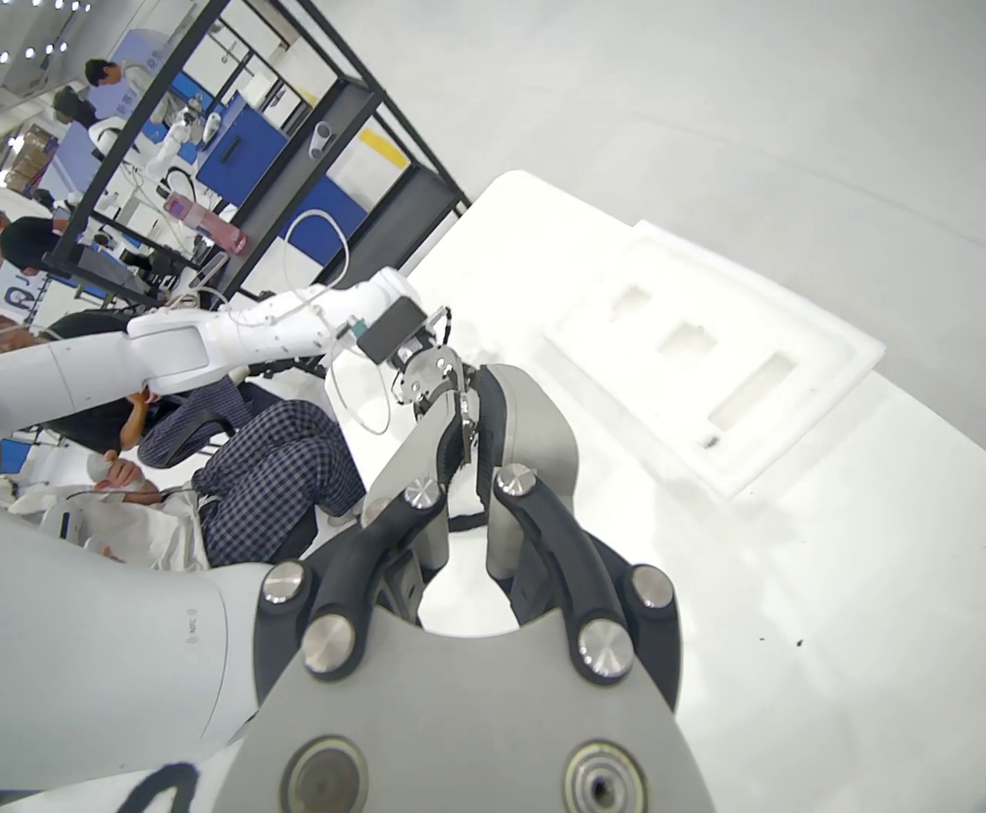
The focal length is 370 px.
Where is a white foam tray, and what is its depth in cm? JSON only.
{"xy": [717, 362], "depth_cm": 39.0}
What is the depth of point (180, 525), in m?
0.88
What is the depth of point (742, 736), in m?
0.30
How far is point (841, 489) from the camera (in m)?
0.33
